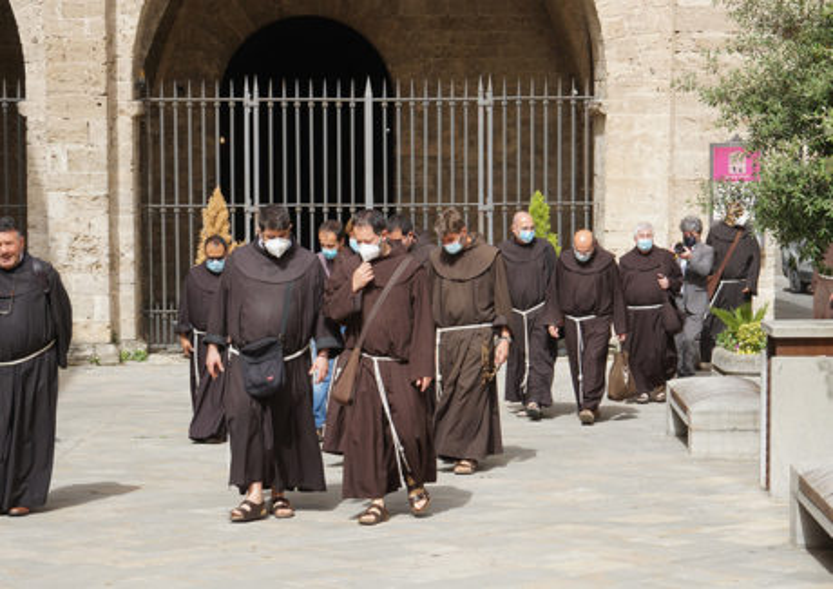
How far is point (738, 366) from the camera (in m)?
11.375
